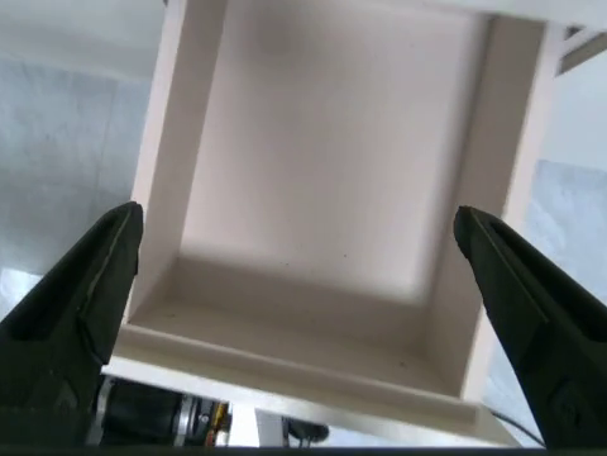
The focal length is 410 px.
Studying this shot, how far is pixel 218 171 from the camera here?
52.9cm

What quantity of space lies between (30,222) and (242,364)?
82.6 centimetres

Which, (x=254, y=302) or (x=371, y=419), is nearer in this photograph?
(x=371, y=419)

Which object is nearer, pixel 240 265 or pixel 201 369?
pixel 201 369

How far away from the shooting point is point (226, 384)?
377mm

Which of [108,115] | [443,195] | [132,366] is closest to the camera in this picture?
[132,366]

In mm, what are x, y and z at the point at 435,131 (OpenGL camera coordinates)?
(155, 115, -505)

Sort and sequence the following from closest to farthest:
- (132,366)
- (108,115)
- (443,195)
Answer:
(132,366) < (443,195) < (108,115)

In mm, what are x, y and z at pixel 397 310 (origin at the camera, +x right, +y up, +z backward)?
(118, -106, -540)

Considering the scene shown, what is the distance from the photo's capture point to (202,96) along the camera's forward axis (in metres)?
0.50

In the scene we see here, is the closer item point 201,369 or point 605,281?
point 201,369

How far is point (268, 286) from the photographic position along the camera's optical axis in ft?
1.78

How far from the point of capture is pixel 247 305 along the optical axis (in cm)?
54.6

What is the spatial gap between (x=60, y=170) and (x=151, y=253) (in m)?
0.67

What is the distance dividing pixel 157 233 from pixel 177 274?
108 millimetres

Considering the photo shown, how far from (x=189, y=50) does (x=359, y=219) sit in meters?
0.28

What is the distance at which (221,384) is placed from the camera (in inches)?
14.80

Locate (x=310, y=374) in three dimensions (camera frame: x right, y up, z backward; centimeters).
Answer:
(0.5, -14.6, -41.3)

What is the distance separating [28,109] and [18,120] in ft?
0.12

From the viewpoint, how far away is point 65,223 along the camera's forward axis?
37.37 inches

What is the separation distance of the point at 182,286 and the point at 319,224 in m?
0.20

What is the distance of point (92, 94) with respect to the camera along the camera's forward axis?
3.032 feet

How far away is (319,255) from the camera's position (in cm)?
53.8
